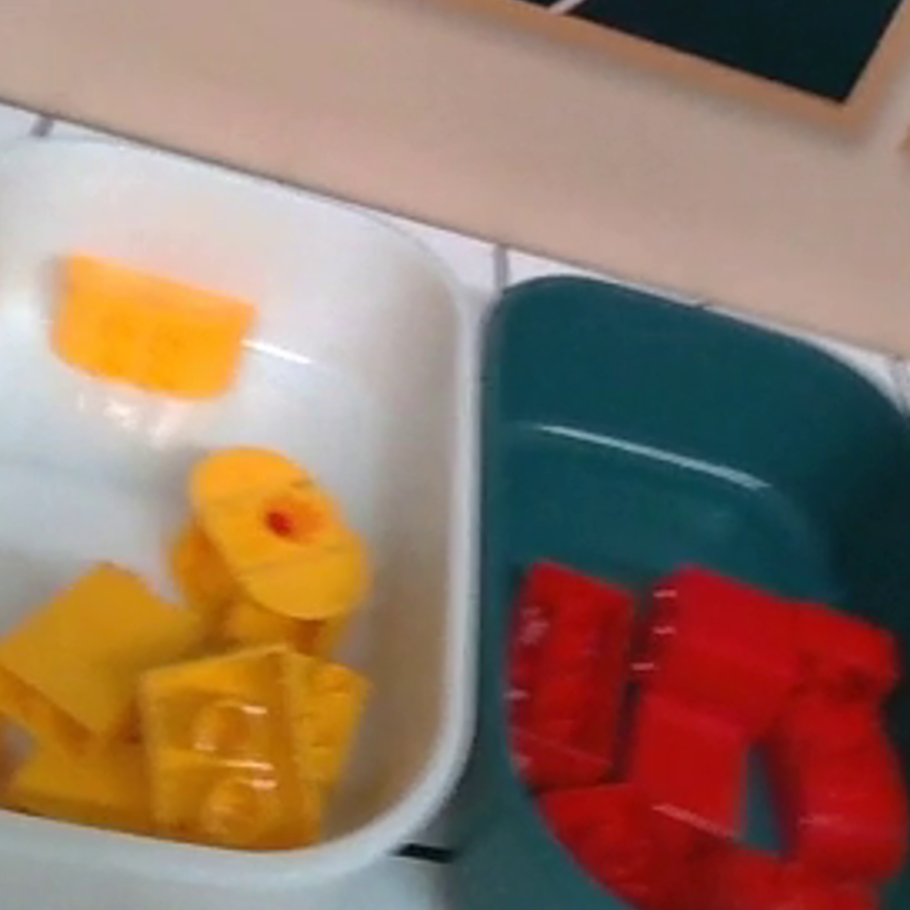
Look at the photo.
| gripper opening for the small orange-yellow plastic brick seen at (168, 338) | 3.6 cm |
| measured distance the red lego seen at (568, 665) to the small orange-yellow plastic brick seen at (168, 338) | 16.4 cm |
